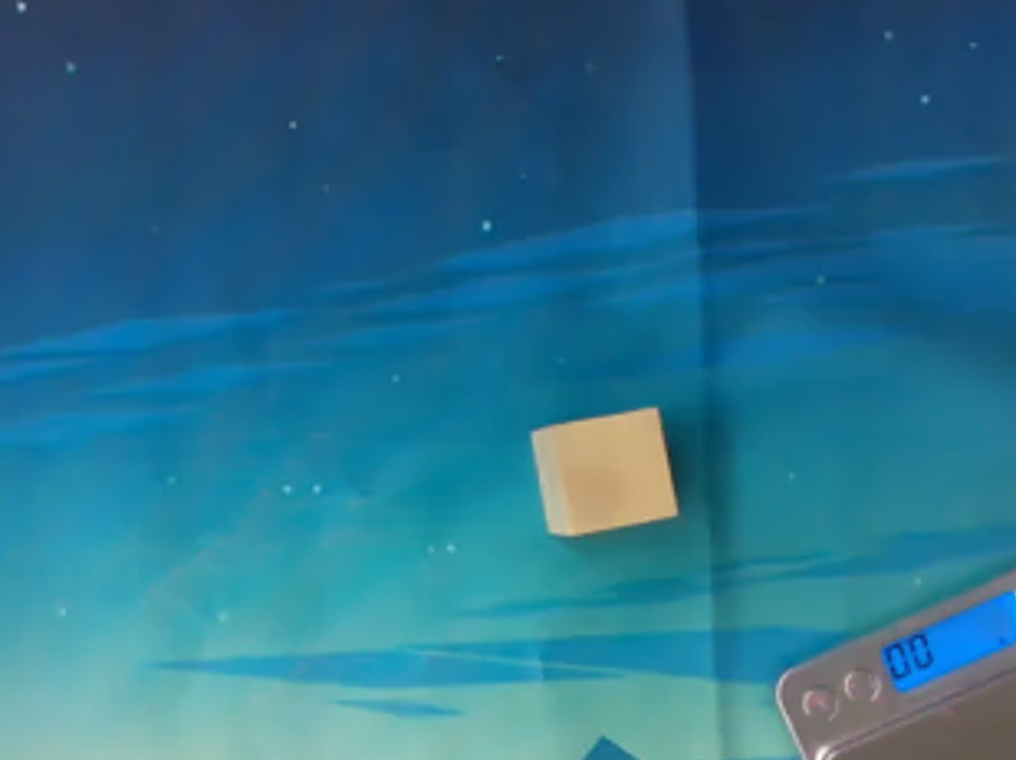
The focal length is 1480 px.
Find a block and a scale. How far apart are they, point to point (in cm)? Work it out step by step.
Block: at (606, 481), depth ~ 40.0 cm
Scale: at (994, 725), depth ~ 41.6 cm
Offset across the image ~ 13.0 cm
Depth offset = 41.6 - 40.0 = 1.6 cm
Total distance = sqrt(offset across the image**2 + depth offset**2) = sqrt(13.0**2 + 1.6**2) = 13.1 cm
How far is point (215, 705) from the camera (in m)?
0.423
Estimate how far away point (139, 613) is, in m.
0.422
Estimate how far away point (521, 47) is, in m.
0.423
